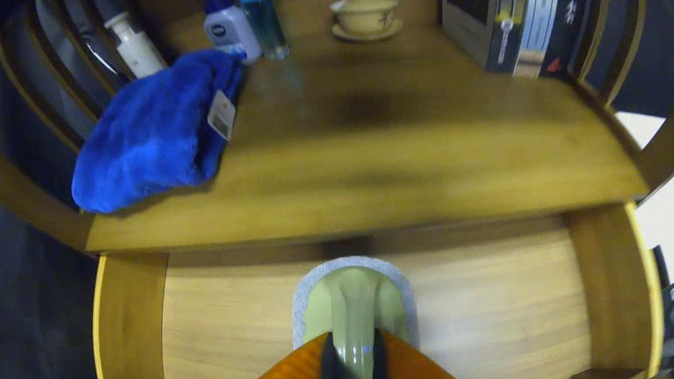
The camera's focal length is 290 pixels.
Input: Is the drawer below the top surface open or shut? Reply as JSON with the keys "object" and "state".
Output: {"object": "drawer", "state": "open"}
Input: How much farther than the countertop at 399,156 is pixel 151,265 from the camera?
Output: 9.1 centimetres
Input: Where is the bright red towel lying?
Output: The towel is blue, not red, and it lies at the left end of the flat top surface.
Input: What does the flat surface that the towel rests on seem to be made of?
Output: It seems to be made of wood.
